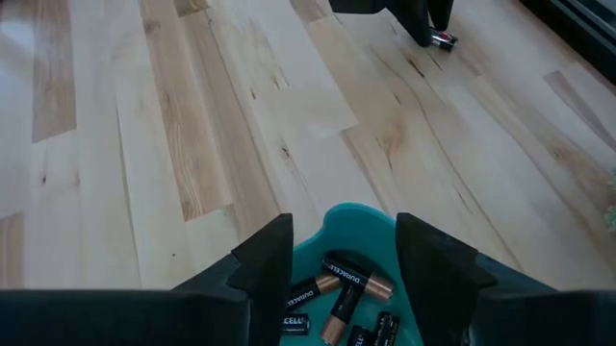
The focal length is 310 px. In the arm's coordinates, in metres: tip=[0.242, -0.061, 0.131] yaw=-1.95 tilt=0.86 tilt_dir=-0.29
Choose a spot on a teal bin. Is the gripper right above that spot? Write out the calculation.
Teal bin: pixel (358, 230)
Spot straight below the gripper: (345, 283)
Gap right in the image: about 0.010 m
Gap up in the image: about 0.024 m
Image right, in the arm's axes = (cos(yaw), sin(yaw)) = (cos(-1.95), sin(-1.95)) = (-0.370, -0.929)
Image up, in the arm's axes = (-sin(yaw), cos(yaw)) = (0.929, -0.370)
Move = gap right * image right + gap up * image up = 0.010 * (-0.370, -0.929) + 0.024 * (0.929, -0.370) = (0.019, -0.018) m
Target = tip + move = (0.242, -0.061) + (0.019, -0.018) = (0.261, -0.079) m
Length of the move = sqrt(0.019^2 + (-0.018)^2) = 0.026 m
Lined up (within 0.02 m)? 0.026 >= 0.02, so no
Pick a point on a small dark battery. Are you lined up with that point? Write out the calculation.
Small dark battery: pixel (295, 322)
Spot straight below the gripper: (345, 283)
Gap right in the image: about -0.034 m
Gap up in the image: about -0.024 m
Image right, in the arm's axes = (cos(yaw), sin(yaw)) = (cos(-1.95), sin(-1.95)) = (-0.370, -0.929)
Image up, in the arm's axes = (-sin(yaw), cos(yaw)) = (0.929, -0.370)
Move = gap right * image right + gap up * image up = -0.034 * (-0.370, -0.929) + (-0.024) * (0.929, -0.370) = (-0.010, 0.040) m
Target = tip + move = (0.242, -0.061) + (-0.010, 0.040) = (0.232, -0.021) m
Length of the move = sqrt((-0.010)^2 + 0.040^2) = 0.041 m
Lined up (within 0.02 m)? 0.041 >= 0.02, so no
